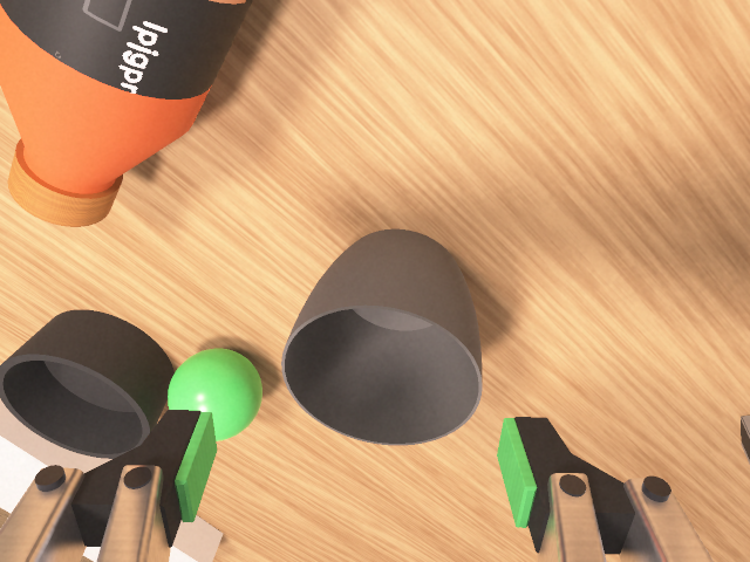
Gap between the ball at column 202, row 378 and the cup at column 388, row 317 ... 46 mm
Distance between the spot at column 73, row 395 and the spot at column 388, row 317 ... 174 mm
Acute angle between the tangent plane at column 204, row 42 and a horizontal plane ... 64 degrees
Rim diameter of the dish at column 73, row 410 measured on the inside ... 63 mm
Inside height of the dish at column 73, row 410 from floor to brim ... 24 mm
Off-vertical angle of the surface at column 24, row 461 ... 89 degrees
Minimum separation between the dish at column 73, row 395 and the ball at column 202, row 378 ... 10 mm
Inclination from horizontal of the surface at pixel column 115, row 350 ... 85 degrees
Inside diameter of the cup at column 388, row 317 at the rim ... 61 mm
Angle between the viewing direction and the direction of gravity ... 39 degrees
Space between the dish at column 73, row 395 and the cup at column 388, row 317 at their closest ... 90 mm
